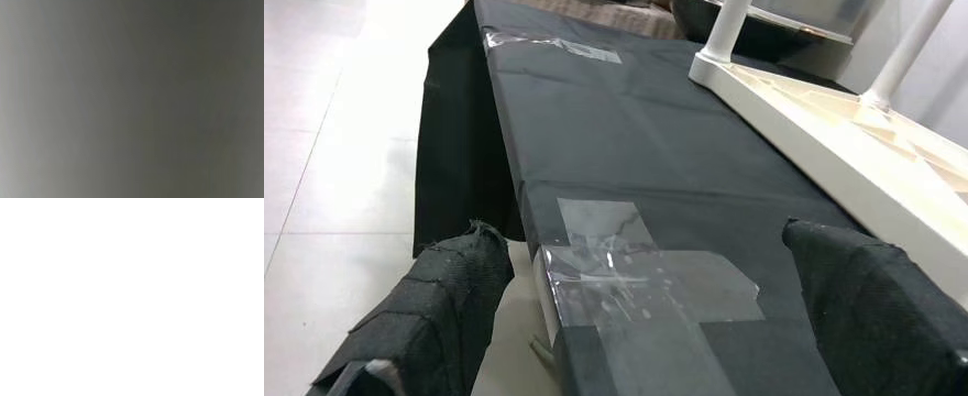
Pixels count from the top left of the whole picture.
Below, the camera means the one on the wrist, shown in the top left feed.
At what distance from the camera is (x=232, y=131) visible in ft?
0.159

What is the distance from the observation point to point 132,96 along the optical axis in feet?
0.147

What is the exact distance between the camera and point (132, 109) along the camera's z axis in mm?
46

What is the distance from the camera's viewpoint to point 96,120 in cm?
4.6

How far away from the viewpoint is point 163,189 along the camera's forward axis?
5.1 centimetres

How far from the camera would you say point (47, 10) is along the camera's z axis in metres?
0.042

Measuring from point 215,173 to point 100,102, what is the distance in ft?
0.065

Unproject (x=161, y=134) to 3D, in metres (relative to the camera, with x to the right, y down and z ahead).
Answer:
(0.004, 0.005, 0.047)

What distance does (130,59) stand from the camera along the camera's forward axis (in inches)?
1.71

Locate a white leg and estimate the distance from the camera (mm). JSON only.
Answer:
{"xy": [132, 95], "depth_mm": 45}

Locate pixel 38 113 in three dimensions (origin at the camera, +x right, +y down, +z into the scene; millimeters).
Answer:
(-13, 2, 47)

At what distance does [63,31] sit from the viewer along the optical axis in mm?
43

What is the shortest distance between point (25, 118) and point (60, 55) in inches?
0.46

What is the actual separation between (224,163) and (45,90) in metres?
0.027
